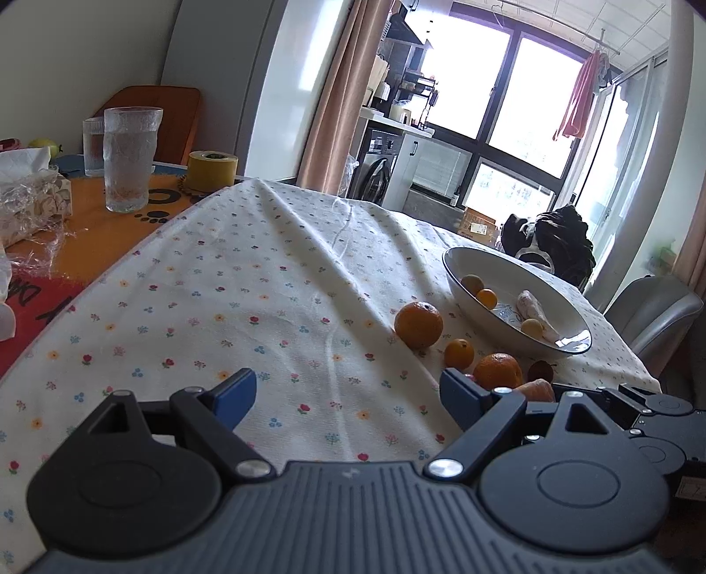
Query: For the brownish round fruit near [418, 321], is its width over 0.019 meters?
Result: Yes
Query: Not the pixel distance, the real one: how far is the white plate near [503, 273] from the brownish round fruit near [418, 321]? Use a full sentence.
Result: A string stretched from the white plate near [503, 273] to the brownish round fruit near [418, 321] would measure 0.231 meters.
